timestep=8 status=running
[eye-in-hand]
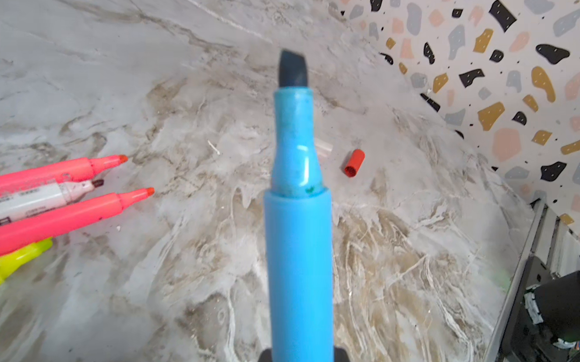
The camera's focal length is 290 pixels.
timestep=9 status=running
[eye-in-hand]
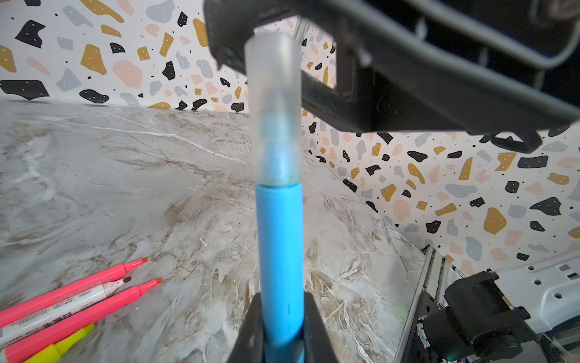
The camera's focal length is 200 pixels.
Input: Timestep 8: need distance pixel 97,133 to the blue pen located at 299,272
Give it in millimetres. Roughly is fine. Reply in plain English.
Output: The distance is about 252 mm.
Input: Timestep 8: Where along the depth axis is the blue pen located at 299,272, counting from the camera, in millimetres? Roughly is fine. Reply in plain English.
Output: Around 61 mm.
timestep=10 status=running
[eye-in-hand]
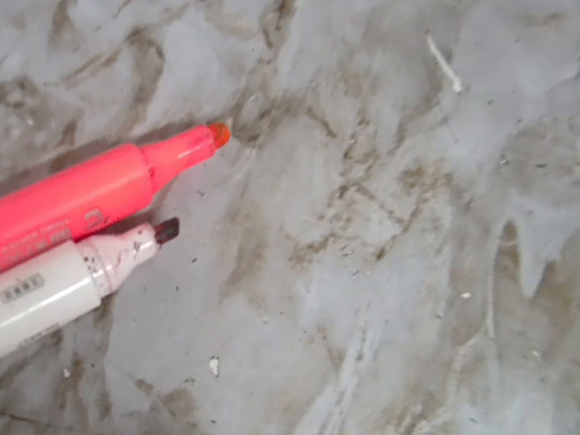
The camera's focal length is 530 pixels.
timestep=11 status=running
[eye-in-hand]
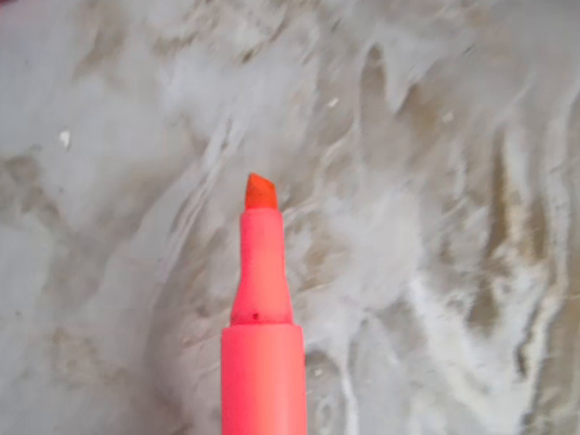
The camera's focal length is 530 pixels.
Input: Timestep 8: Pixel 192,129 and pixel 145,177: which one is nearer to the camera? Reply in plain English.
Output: Pretty sure it's pixel 145,177.
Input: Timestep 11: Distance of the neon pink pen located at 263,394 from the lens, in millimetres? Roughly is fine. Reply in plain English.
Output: 87 mm, roughly.
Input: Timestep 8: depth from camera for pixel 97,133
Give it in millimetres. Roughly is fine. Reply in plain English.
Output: Roughly 252 mm from the viewpoint.
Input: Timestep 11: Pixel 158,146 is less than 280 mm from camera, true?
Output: Yes.
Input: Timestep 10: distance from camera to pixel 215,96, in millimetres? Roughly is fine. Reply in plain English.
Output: That's 150 mm.
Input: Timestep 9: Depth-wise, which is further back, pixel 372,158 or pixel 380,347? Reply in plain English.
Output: Pixel 372,158, by depth.
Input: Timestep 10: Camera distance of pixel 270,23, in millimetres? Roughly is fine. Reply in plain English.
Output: Depth: 164 mm.
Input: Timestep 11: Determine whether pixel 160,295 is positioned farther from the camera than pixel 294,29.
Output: No.
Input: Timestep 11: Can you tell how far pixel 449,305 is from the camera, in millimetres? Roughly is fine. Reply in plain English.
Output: Close to 158 mm.
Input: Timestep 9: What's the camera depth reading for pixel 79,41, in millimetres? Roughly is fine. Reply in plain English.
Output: It's about 407 mm away.
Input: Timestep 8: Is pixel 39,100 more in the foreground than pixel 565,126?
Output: Yes.
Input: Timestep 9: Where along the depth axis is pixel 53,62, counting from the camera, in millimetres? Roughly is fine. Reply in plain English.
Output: Around 400 mm.
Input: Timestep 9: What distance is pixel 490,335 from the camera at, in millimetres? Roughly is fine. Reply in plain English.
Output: Roughly 273 mm.
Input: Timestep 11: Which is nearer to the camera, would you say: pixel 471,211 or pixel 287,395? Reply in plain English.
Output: Pixel 287,395 is closer.
